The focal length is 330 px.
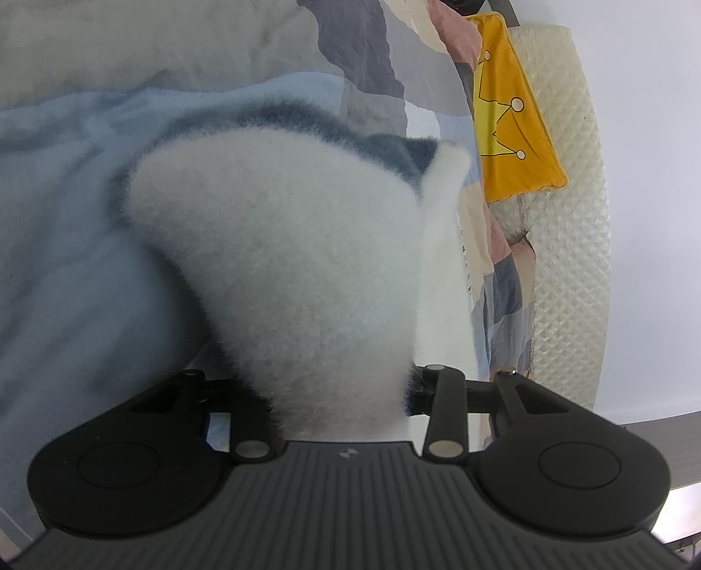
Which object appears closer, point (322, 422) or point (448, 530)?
point (448, 530)

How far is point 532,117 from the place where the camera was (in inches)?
33.32

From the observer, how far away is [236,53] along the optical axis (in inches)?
5.11

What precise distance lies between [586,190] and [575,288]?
0.38 m

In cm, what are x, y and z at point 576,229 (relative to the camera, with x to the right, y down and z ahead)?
(84.4, -16.8, 100.0)

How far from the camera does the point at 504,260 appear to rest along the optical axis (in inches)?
34.16

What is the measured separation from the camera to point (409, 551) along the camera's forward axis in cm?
3.5

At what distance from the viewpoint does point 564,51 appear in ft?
2.59

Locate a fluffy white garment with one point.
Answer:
(289, 263)

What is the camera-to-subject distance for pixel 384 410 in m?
0.10

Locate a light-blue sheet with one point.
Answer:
(66, 219)

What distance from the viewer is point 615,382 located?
1.13m

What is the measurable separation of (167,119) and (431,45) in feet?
2.23

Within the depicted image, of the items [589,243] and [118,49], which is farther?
[589,243]

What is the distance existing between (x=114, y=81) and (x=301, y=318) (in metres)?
0.11

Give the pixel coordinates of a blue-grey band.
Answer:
(307, 119)

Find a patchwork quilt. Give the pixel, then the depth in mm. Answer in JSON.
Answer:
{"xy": [377, 53], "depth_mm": 283}

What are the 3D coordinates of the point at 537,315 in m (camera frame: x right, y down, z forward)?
(0.745, 0.163, 1.144)

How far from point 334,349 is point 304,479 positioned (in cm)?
4.3

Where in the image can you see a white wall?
(653, 176)

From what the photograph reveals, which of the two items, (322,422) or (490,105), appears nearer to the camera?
(322,422)

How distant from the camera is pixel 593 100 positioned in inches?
33.85
